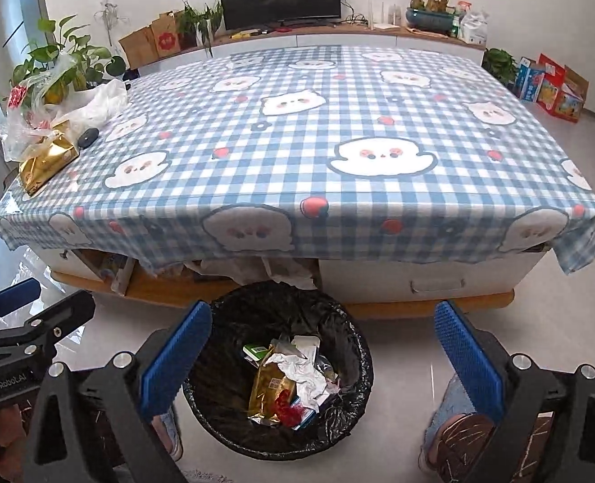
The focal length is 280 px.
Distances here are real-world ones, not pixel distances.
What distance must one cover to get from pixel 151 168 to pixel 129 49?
1.71 metres

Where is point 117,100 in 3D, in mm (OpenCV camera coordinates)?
(-454, -330, 510)

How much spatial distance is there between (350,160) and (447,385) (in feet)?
1.85

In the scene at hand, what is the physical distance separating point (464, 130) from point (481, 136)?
0.03 meters

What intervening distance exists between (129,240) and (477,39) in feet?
6.19

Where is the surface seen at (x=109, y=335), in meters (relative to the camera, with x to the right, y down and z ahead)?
(-0.593, 0.297, 0.688)

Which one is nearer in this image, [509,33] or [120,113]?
[120,113]

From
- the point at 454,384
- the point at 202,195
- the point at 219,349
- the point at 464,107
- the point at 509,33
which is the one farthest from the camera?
the point at 509,33

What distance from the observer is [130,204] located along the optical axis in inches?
11.84

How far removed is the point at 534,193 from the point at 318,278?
0.35 m

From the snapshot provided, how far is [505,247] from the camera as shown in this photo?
0.28m

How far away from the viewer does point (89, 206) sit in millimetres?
313

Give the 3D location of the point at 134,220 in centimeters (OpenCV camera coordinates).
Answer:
(-20.6, -2.3, 30.5)

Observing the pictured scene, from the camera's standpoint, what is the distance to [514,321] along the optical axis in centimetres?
56.1

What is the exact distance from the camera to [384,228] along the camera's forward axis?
27.1 cm

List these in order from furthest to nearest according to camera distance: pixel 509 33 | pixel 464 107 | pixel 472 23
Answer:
1. pixel 509 33
2. pixel 472 23
3. pixel 464 107

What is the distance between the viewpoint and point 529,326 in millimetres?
542

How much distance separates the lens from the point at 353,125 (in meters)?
0.34

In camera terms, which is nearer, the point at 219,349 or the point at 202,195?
the point at 202,195

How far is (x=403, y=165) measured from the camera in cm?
28.4

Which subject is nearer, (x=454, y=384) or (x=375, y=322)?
(x=454, y=384)

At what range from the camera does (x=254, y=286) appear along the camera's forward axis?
1.459ft

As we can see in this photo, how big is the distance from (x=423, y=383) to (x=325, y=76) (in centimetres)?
69.5
